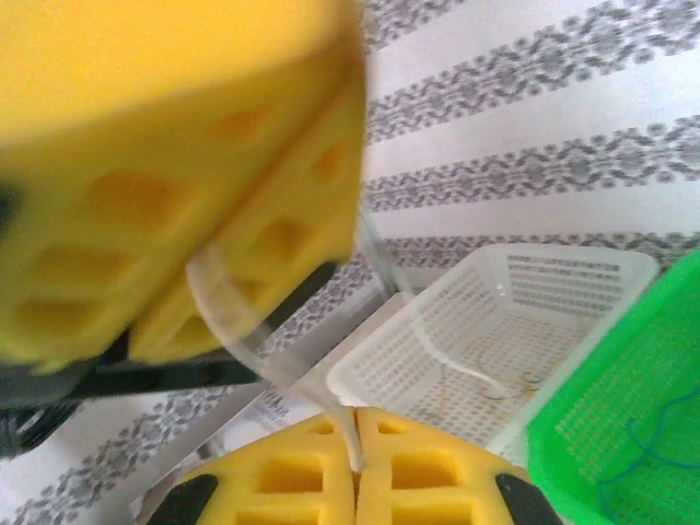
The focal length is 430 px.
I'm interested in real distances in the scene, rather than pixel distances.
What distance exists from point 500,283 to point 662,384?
27.5cm

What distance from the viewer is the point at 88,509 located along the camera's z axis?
647mm

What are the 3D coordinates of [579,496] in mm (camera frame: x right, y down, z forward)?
(196, 196, 364)

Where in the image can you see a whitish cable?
[235,334]

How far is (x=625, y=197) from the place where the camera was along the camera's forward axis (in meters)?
0.518

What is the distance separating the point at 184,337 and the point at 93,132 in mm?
44

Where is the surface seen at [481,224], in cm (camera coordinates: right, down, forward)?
(21.6, -6.9, 70.5)

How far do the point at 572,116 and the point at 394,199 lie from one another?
0.369 metres

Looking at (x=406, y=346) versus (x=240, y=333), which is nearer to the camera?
(x=240, y=333)

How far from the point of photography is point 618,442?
395 mm

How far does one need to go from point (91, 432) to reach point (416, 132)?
68.9cm

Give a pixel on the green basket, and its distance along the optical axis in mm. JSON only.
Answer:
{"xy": [613, 362], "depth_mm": 400}

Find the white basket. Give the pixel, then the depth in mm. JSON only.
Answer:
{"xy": [569, 268], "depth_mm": 567}

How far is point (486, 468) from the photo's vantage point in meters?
0.066

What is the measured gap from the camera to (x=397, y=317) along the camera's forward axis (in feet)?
1.982

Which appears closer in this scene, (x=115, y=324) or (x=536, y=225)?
(x=115, y=324)

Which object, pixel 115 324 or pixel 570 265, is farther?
pixel 570 265

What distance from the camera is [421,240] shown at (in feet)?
2.739

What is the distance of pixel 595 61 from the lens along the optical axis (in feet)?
1.521

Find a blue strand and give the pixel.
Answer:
(648, 452)

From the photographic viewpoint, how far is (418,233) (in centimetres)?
83.3
